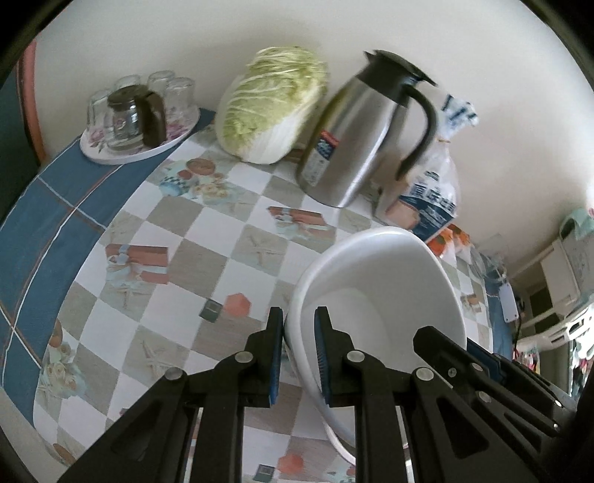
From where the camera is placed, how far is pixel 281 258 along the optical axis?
0.994ft

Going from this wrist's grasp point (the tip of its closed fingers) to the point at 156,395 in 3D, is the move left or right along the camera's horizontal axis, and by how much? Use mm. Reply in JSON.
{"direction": "left", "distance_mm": 45}

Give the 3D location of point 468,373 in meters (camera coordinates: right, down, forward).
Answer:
(0.081, 0.055, 0.073)

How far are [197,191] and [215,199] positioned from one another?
0.107 feet

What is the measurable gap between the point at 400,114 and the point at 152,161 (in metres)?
0.399

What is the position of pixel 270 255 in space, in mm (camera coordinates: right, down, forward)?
(-34, 0, 300)

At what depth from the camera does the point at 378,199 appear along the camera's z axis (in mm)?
456

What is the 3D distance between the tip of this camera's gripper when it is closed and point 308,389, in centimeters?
5.7

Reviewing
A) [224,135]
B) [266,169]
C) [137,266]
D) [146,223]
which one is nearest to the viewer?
[137,266]

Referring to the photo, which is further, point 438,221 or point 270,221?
point 438,221

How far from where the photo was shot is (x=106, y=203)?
9.60 inches

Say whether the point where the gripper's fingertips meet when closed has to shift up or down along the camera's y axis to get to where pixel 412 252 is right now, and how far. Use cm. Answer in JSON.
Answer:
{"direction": "up", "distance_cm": 3.6}

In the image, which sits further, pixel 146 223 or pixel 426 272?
pixel 146 223

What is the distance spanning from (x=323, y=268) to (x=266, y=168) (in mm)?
324

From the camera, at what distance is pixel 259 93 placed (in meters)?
0.246

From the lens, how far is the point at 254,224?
316 millimetres

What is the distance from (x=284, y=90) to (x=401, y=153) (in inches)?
11.92

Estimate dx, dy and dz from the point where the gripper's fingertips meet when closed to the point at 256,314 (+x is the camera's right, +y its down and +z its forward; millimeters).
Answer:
(-45, 34, 124)

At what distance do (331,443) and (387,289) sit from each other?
0.672 ft

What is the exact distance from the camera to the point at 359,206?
42.0 centimetres

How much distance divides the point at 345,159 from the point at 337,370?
1.019 ft

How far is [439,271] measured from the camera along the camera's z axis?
11.9 centimetres

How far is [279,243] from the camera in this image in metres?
0.315

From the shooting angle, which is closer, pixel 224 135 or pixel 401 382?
pixel 401 382

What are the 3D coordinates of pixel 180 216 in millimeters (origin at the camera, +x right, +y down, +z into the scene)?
(-158, -52, 280)

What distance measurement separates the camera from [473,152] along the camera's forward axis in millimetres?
356

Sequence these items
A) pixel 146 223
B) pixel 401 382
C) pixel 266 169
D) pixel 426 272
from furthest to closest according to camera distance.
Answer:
pixel 266 169, pixel 146 223, pixel 426 272, pixel 401 382
